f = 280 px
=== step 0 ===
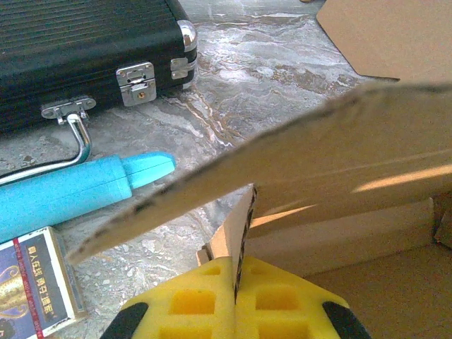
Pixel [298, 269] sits 197 mm from the camera.
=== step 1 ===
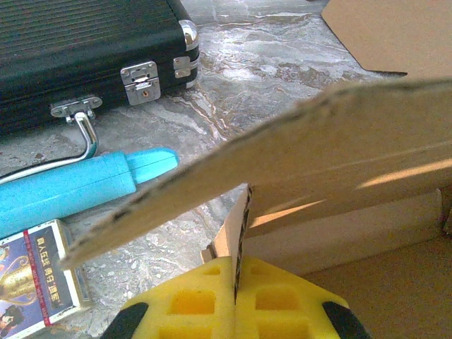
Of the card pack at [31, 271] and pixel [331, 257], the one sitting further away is pixel [331, 257].
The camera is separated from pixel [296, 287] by 69 mm.
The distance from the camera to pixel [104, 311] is 176 mm.
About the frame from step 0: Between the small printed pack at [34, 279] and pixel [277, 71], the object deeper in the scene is pixel [277, 71].
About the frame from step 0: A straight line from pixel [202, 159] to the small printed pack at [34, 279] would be 135 mm long.
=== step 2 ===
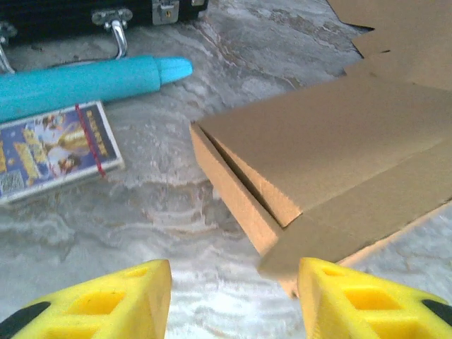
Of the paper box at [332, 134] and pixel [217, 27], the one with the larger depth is pixel [217, 27].
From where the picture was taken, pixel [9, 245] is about 197 mm away.
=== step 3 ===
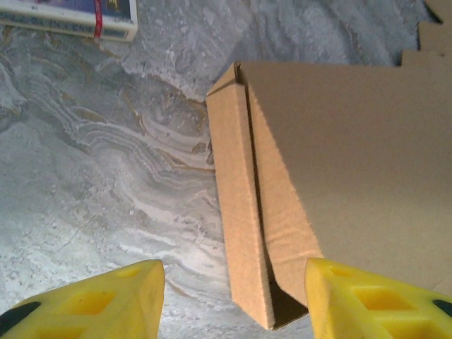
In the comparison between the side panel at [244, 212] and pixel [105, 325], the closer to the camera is pixel [105, 325].
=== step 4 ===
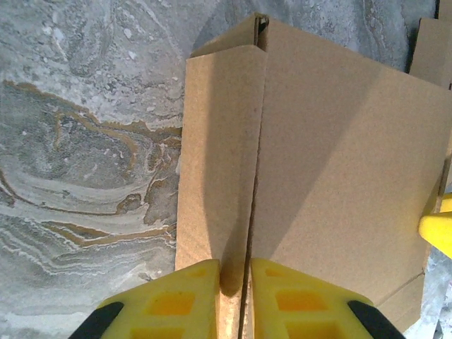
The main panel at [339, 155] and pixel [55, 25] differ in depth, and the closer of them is pixel [55, 25].
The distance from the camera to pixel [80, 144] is 91 mm.
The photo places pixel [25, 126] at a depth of 81 mm.
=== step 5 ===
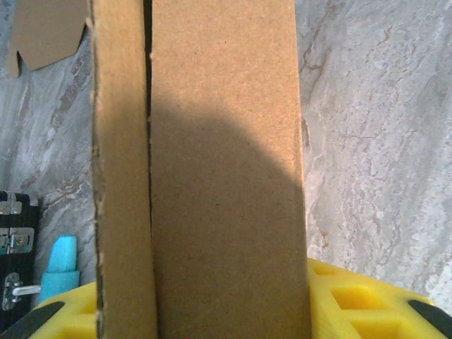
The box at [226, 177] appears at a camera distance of 69 mm.
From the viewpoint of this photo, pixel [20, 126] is 377 mm away.
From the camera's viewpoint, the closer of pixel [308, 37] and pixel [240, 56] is pixel [240, 56].
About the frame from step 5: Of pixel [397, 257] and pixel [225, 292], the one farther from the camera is pixel [397, 257].
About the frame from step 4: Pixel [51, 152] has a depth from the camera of 86 mm.
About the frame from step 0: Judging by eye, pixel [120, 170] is 182 mm from the camera.
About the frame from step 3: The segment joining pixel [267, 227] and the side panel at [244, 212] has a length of 15 mm.
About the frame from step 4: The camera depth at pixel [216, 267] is 82 mm.
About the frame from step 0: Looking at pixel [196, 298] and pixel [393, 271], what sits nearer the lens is pixel [196, 298].
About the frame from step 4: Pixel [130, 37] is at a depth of 94 mm.
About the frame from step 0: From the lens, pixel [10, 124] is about 188 mm away.
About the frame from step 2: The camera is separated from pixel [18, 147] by 203 mm.
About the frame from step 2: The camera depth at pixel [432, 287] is 263 mm.
